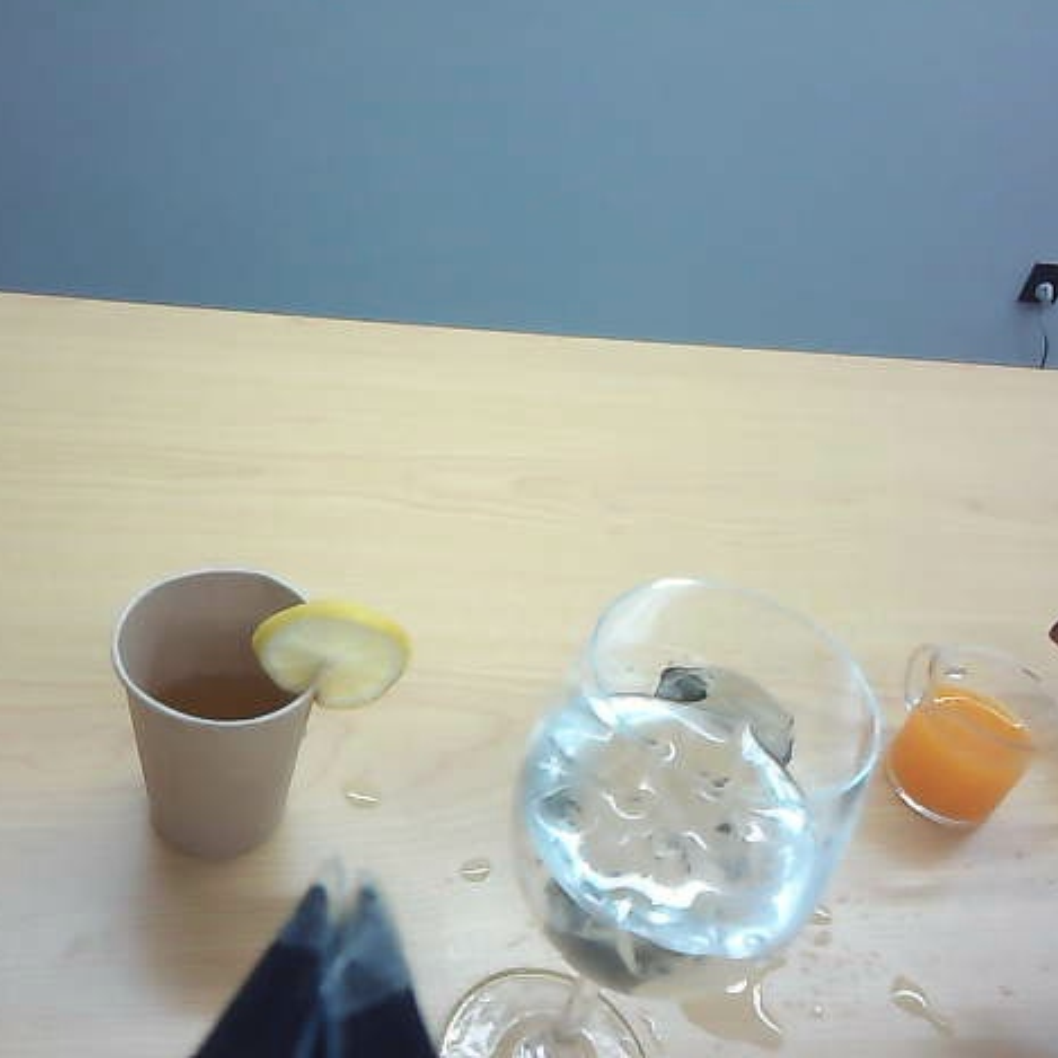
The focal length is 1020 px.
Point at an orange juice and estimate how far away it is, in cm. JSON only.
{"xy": [962, 752], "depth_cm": 43.9}
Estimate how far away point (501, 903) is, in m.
0.40
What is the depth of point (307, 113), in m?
1.56
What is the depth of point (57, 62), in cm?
147.5
